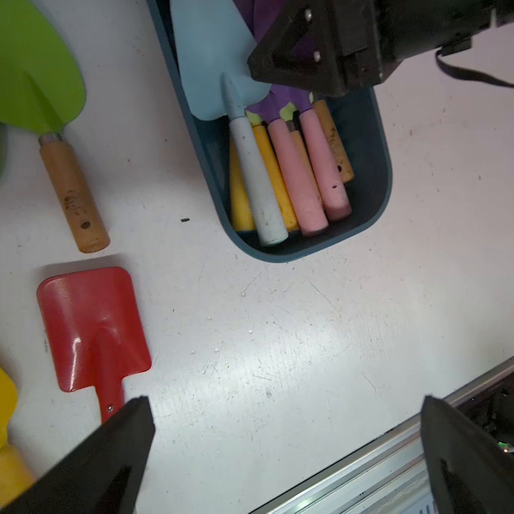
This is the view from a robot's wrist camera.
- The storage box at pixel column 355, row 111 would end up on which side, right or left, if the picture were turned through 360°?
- Right.
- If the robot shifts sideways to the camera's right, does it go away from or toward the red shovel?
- Away from.
